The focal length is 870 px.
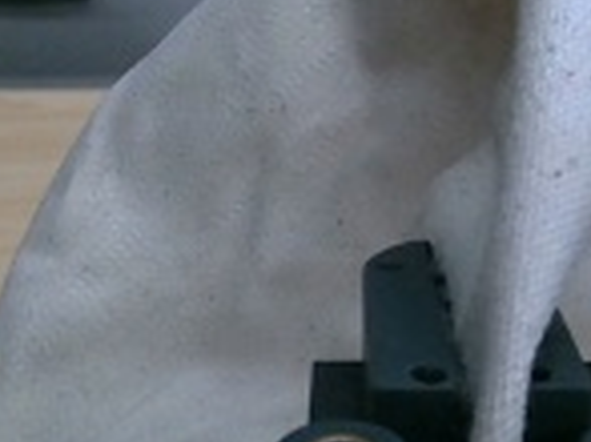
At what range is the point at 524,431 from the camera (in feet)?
0.260

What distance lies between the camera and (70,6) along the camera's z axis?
1.907m

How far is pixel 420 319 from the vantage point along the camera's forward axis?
91 millimetres

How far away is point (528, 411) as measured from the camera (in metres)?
0.079

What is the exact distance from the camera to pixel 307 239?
156 millimetres

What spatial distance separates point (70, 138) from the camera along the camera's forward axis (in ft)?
1.514
